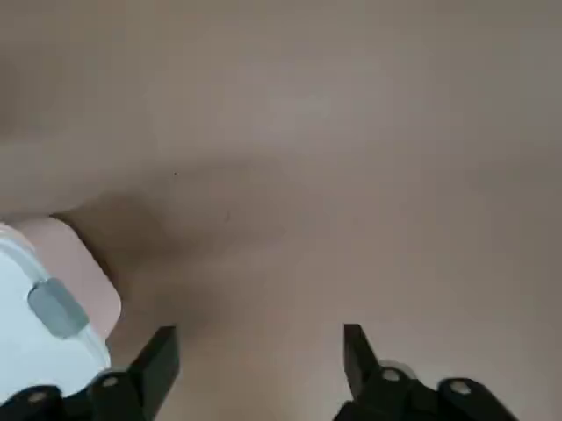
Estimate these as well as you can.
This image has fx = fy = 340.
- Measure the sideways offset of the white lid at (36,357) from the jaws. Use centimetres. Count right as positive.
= -26.4
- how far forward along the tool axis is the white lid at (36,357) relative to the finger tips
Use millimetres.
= 203
